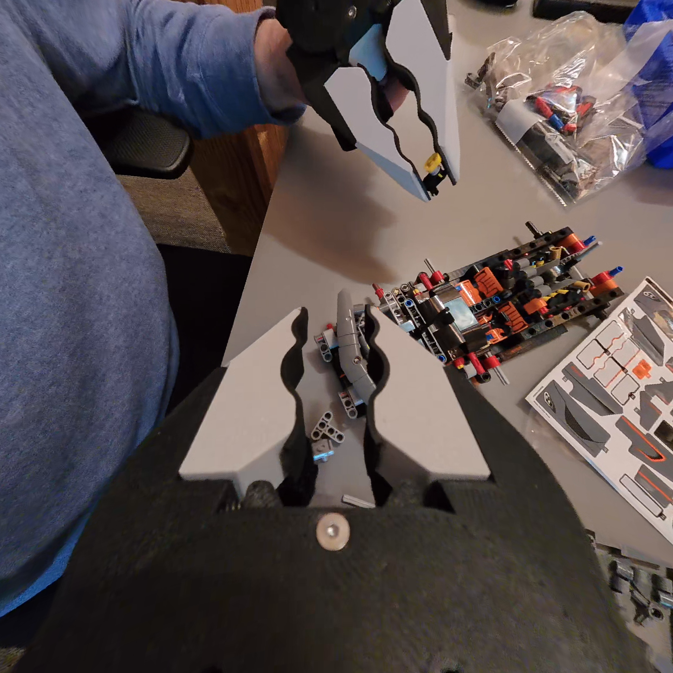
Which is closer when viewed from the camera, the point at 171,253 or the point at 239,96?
the point at 239,96

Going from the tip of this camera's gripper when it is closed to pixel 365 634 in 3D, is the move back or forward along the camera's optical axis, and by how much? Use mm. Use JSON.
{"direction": "back", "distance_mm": 114}

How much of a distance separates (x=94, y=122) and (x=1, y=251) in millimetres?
240

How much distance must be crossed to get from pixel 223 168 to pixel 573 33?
58.4 centimetres

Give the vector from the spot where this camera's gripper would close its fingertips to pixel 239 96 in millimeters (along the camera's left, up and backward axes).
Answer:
(95, 219, -123)

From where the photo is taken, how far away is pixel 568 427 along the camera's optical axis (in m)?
0.214

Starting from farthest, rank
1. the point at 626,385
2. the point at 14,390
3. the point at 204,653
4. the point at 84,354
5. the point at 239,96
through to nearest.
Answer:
the point at 239,96 > the point at 626,385 > the point at 84,354 > the point at 14,390 > the point at 204,653

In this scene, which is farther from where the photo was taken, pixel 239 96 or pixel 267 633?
pixel 239 96

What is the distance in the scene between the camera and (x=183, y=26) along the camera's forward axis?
0.865 feet

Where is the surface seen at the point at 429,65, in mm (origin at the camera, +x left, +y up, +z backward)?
(-55, 162, -168)

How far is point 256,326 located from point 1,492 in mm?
179

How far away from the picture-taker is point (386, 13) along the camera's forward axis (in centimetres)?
16.8

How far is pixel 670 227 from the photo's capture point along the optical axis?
0.918 ft

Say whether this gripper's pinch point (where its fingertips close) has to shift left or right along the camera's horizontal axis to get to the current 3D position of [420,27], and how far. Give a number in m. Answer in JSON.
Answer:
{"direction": "right", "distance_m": 0.048}

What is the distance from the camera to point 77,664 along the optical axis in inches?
1.43

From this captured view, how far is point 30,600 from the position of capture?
0.877ft

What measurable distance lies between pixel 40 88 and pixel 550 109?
0.452 metres

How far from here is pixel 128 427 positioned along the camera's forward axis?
24.0 cm

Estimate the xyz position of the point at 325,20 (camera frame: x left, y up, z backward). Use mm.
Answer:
(7, 192, -171)

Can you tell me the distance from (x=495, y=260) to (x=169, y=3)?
388 millimetres

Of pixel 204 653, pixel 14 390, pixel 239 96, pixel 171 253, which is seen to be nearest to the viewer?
pixel 204 653

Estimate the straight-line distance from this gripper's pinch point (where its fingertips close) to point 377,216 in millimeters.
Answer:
178

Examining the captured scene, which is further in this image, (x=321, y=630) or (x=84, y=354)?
(x=84, y=354)

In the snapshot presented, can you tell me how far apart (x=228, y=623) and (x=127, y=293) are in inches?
10.46

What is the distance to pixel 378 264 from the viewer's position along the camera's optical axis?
26.9cm

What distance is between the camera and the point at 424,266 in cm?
26.8

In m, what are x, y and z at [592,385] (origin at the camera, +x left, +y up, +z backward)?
(-0.204, -0.039, -0.224)
